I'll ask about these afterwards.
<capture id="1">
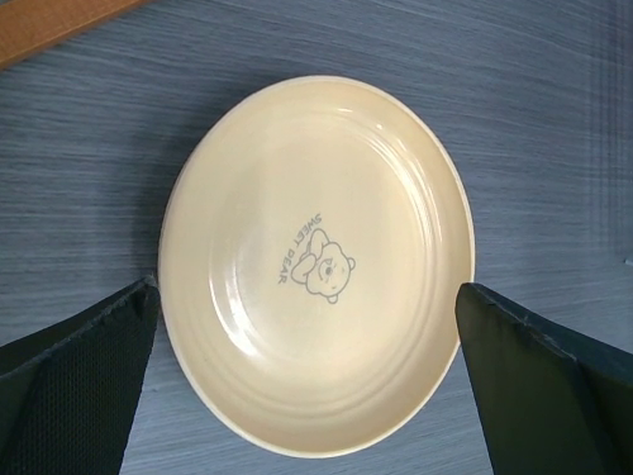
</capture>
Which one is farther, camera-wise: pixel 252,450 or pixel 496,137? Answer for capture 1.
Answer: The farther one is pixel 496,137.
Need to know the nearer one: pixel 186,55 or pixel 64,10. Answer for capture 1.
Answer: That would be pixel 64,10.
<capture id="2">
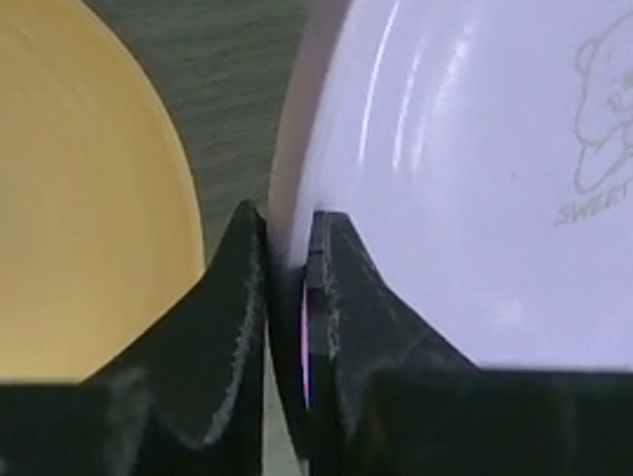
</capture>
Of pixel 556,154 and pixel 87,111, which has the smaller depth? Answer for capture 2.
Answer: I'd say pixel 556,154.
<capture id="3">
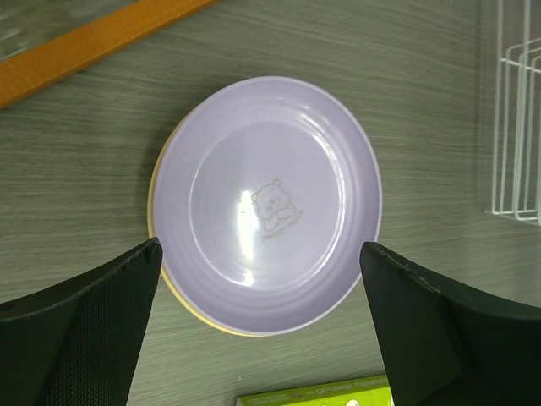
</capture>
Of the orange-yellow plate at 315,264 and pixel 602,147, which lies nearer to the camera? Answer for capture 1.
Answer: The orange-yellow plate at 315,264 is the nearer one.
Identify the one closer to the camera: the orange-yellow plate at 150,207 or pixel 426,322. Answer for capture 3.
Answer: Pixel 426,322, I think.
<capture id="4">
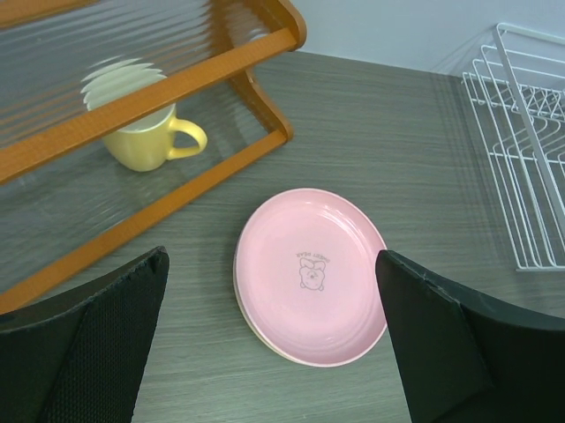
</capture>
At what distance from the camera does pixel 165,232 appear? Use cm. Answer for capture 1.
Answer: About 21.3 cm from the camera.
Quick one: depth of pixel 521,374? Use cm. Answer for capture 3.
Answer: Approximately 6.1 cm.
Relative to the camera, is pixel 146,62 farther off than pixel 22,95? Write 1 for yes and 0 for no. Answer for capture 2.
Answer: 1
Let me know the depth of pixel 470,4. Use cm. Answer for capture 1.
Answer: The depth is 35.3 cm.
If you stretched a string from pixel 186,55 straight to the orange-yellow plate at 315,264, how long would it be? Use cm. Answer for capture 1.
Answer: About 13.0 cm apart.
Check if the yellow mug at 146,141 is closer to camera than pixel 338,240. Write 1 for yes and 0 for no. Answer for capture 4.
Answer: 1
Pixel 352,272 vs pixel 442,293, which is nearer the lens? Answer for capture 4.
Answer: Pixel 442,293, I think.
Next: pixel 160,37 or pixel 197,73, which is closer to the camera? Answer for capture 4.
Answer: Pixel 197,73, by the look of it.
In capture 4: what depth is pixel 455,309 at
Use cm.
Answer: It's roughly 8.6 cm from the lens.
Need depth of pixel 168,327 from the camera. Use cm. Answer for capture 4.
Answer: It's 36.9 cm away.
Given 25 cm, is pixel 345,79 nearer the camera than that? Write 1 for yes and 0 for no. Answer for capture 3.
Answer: 0
